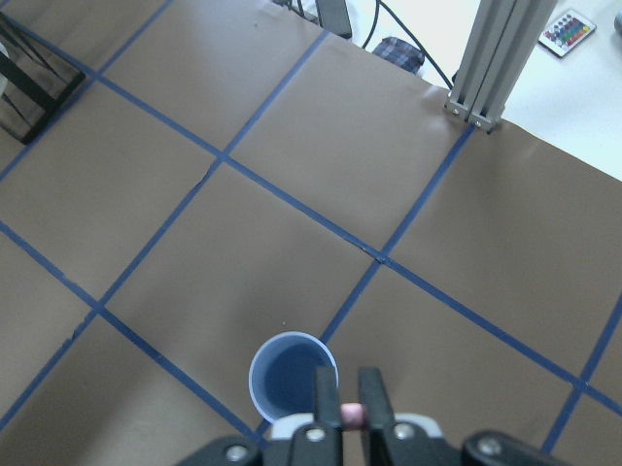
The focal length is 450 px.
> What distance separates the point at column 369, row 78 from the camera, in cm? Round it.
The depth is 61cm.
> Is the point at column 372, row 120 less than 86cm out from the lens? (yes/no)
yes
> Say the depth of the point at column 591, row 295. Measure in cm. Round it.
Somewhere near 49cm.
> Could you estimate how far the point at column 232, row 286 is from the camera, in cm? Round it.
The point at column 232, row 286 sits about 53cm away.
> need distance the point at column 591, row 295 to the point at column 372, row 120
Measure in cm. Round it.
33cm or so.
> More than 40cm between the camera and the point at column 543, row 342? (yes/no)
yes
